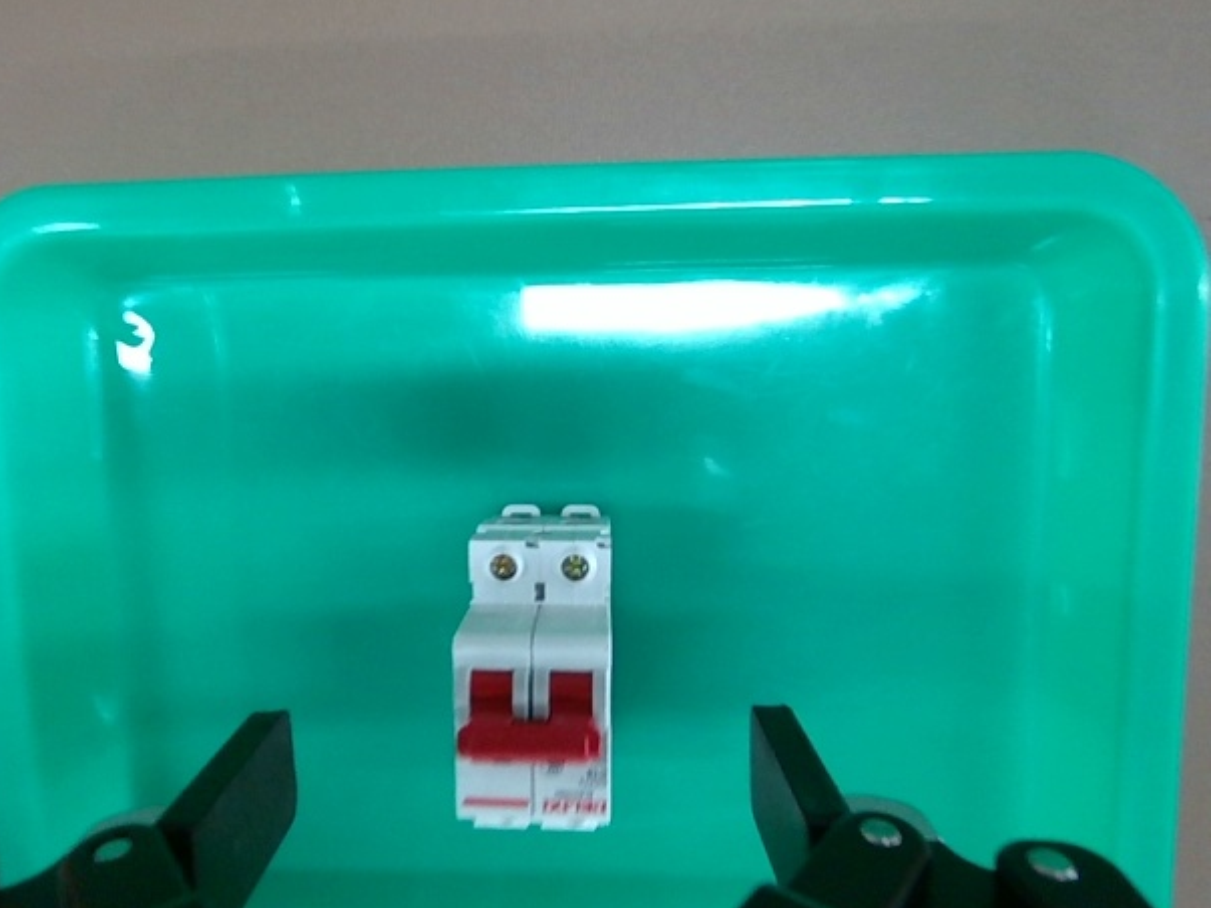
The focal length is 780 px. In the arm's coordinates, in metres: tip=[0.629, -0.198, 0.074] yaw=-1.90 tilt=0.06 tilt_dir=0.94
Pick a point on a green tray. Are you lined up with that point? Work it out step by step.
Green tray: pixel (874, 404)
Spot straight below the gripper: (528, 697)
Error right in the picture ≈ 0.095 m
Error up in the picture ≈ 0.061 m
Picture right, in the arm's axes = (cos(yaw), sin(yaw)) = (cos(-1.90), sin(-1.90)) = (-0.323, -0.946)
Picture up, in the arm's axes = (-sin(yaw), cos(yaw)) = (0.946, -0.323)
Move = error right · picture right + error up · picture up = 0.095 · (-0.323, -0.946) + 0.061 · (0.946, -0.323) = (0.027, -0.110) m
Target = tip + move = (0.629, -0.198) + (0.027, -0.110) = (0.656, -0.308) m
Length of the move = √(0.027² + (-0.110)²) = 0.113 m
Lined up (within 0.02 m)? 0.113 ≥ 0.02, so no
